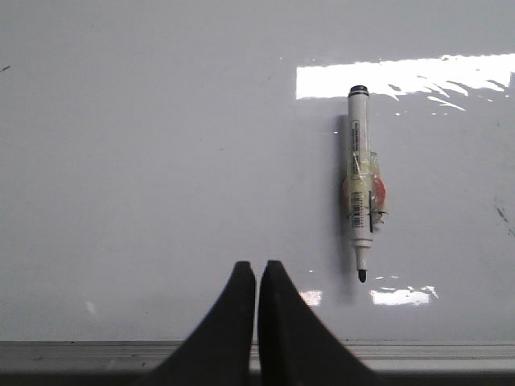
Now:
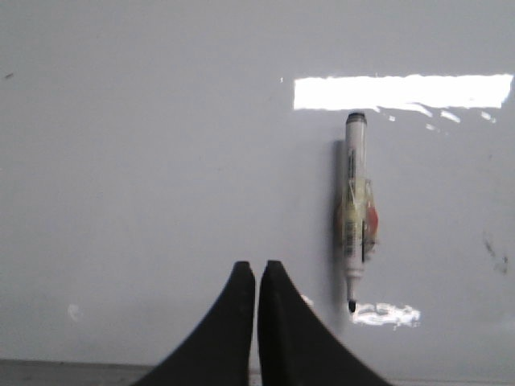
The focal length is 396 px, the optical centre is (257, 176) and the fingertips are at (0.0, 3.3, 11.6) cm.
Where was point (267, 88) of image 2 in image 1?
[267, 72]
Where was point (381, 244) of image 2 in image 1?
[389, 214]
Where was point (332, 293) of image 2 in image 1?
[341, 264]
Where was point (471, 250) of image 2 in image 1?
[483, 217]
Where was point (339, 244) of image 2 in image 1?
[346, 216]
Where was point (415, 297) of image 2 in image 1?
[427, 263]
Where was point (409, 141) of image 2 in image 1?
[414, 115]
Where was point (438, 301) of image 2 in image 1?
[451, 266]
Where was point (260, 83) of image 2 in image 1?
[259, 66]
